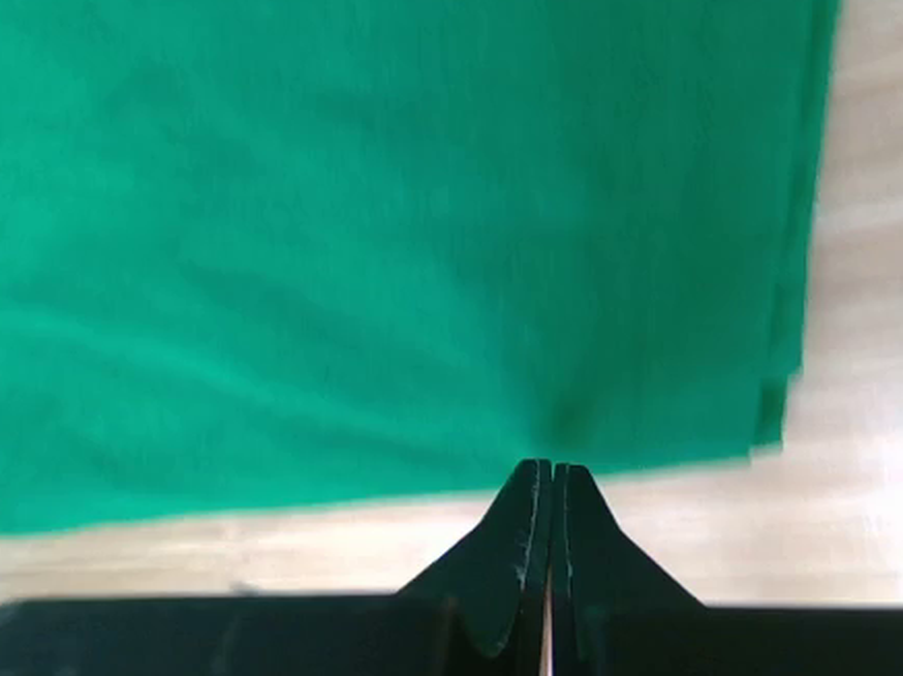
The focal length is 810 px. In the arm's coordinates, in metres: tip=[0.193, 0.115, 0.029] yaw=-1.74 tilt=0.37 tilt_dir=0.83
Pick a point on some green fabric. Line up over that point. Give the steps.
Green fabric: pixel (331, 195)
Spot straight below the gripper: (582, 414)
Gap right in the picture ~ -0.047 m
Gap up in the picture ~ 0.042 m
Picture right, in the arm's axes = (cos(yaw), sin(yaw)) = (cos(-1.74), sin(-1.74)) = (-0.168, -0.986)
Picture up, in the arm's axes = (-sin(yaw), cos(yaw)) = (0.986, -0.168)
Move = gap right * picture right + gap up * picture up = -0.047 * (-0.168, -0.986) + 0.042 * (0.986, -0.168) = (0.049, 0.039) m
New position = tip + move = (0.193, 0.115) + (0.049, 0.039) = (0.242, 0.154) m
Distance to move = sqrt(0.049**2 + 0.039**2) = 0.063 m
Lined up already (within 0.02 m)? 0.063 >= 0.02, so no
